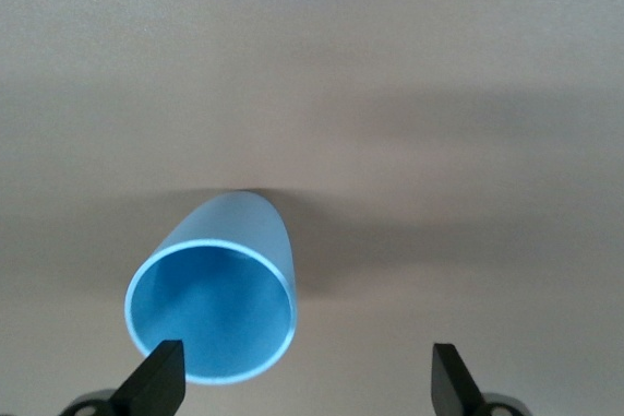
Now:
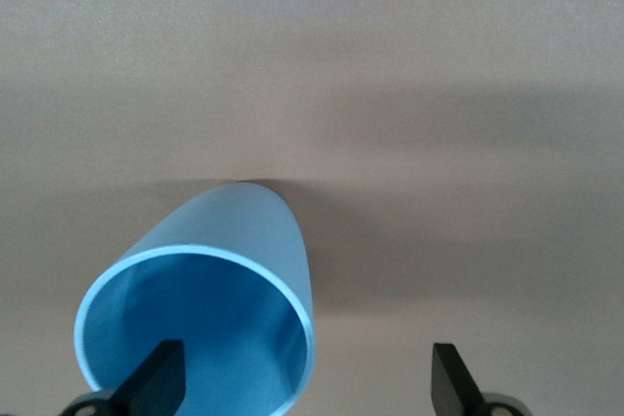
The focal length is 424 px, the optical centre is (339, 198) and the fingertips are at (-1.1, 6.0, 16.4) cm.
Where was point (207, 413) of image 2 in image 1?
[215, 364]
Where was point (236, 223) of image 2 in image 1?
[237, 222]
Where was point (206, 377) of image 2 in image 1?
[216, 342]
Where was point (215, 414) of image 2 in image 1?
[221, 365]
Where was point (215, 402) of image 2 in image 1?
[221, 357]
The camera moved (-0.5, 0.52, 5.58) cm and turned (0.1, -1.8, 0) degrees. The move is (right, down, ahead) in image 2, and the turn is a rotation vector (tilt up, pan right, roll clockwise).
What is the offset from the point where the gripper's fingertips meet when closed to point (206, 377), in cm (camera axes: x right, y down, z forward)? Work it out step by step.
Same point in image 1: (216, 342)
Lens distortion: small
With the camera's turn undone = (216, 342) rotated by (-0.1, 1.8, 0) degrees = (230, 342)
Disparity in y = 342 − 377 = -35 px
Pixels from centre = 342 − 198 = 144 px
Depth = (focal length × move down − pixels from centre × move ahead) / disparity = (424 × 0.52 − 144 × 5.58) / (-35) = (220.48 − 803.52) / (-35) = -583.04 / (-35) = 16.7 cm
Right of the camera = (x − centre x) × depth / focal length = (206 − 339) × 16.7 / 424 = -5.2 cm
Down from the camera = (y − centre y) × depth / focal length = (377 − 198) × 16.7 / 424 = 7.1 cm
From the fingertips = (right, down, depth) − fingertips = (-5.2, 7.1, 16.7) − (-1.1, 6.0, 16.4) = (-4.1, 1.1, 0.3) cm
Between the fingers? maybe
